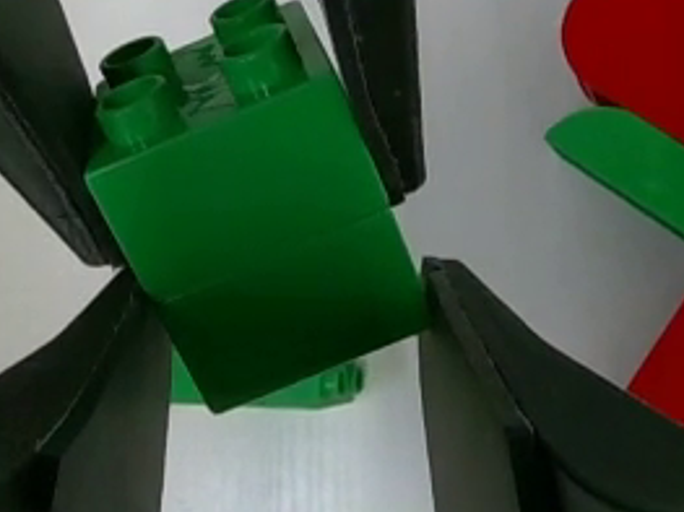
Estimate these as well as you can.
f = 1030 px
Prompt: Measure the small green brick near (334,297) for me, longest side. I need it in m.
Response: Probably 0.031 meters.

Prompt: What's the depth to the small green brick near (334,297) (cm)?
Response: Around 12.9 centimeters.

